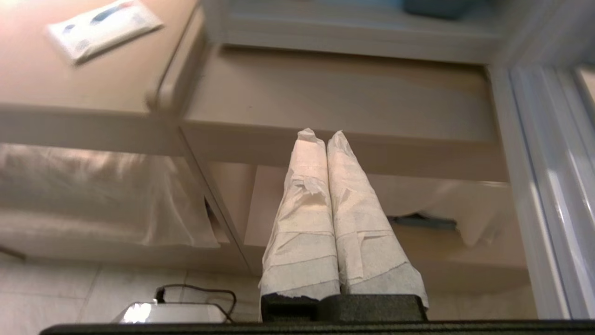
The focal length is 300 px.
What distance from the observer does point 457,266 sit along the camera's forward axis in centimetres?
77.7

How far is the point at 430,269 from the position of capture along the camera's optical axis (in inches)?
32.48

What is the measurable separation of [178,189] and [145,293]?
615 millimetres

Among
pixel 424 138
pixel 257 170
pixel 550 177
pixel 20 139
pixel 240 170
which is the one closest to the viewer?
pixel 550 177

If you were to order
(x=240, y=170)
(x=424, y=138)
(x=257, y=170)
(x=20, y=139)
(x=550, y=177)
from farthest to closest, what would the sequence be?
(x=257, y=170) → (x=240, y=170) → (x=20, y=139) → (x=424, y=138) → (x=550, y=177)

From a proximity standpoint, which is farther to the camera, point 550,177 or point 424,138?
point 424,138

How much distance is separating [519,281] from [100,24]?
3.821ft

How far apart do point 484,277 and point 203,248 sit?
806mm

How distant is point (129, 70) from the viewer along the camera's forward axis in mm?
368

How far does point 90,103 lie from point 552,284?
456 mm

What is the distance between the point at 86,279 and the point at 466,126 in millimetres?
1301

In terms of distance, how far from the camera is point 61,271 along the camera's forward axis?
3.602ft

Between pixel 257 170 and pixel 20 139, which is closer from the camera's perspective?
pixel 20 139

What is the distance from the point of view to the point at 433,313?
1055 mm

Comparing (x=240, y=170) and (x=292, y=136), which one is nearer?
(x=292, y=136)

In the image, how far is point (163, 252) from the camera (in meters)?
0.899

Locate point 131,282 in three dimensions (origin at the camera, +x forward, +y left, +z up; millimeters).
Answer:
(1084, 604, -416)

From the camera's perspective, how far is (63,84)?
0.354 metres

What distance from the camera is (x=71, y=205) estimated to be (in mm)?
763

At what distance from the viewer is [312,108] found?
0.341m

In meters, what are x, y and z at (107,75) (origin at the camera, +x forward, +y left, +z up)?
(0.362, 0.232, 0.112)

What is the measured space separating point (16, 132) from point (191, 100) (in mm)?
247

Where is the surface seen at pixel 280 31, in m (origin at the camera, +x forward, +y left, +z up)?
(0.353, 0.021, 0.160)
